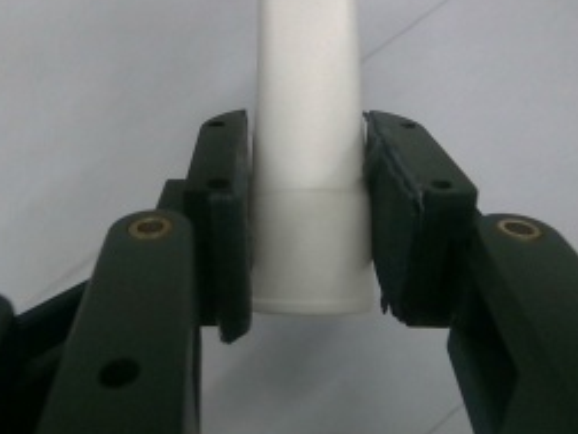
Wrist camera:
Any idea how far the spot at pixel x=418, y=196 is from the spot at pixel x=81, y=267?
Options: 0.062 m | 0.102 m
0.102 m
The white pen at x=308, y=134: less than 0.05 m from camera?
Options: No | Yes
No
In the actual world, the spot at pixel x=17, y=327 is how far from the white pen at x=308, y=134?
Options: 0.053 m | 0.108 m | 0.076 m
0.053 m
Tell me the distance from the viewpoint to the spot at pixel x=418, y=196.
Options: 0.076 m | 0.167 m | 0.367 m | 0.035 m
0.076 m
